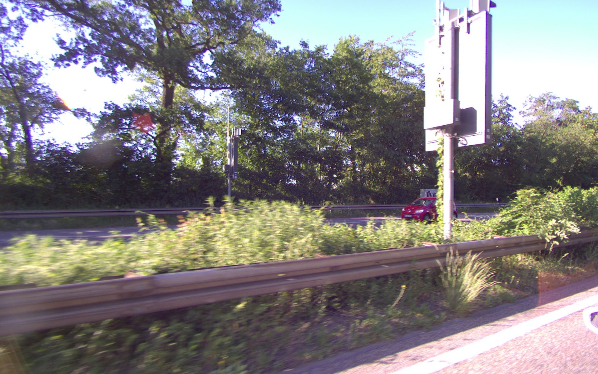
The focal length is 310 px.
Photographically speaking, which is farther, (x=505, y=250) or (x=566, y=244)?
(x=566, y=244)

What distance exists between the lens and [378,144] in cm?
2203

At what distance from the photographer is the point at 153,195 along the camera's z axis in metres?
18.3

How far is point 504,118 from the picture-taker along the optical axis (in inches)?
1286

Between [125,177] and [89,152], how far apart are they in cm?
219

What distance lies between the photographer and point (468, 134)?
5776mm

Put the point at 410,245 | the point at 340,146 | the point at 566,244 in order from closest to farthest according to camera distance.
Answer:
the point at 410,245, the point at 566,244, the point at 340,146

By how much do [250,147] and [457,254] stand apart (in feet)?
56.1

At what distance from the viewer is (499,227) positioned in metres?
6.34

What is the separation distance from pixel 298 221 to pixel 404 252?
1425 mm

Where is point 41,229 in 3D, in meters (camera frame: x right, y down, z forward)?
(-10.40, 1.54, 12.28)

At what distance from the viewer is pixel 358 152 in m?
27.7

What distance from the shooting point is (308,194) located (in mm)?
23742

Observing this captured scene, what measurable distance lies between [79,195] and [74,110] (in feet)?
14.9

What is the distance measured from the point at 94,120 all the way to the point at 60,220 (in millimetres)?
5511

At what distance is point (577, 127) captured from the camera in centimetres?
4158

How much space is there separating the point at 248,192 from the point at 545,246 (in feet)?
58.5

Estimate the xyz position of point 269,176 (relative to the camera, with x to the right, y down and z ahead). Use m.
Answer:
(-2.30, -0.88, 21.97)

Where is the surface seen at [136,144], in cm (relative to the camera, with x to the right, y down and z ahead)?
(-938, -244, 1746)

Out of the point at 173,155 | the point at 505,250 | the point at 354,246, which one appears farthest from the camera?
the point at 173,155

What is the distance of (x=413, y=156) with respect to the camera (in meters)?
25.1

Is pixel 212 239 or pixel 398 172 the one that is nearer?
pixel 212 239

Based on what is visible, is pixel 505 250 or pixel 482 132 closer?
pixel 505 250
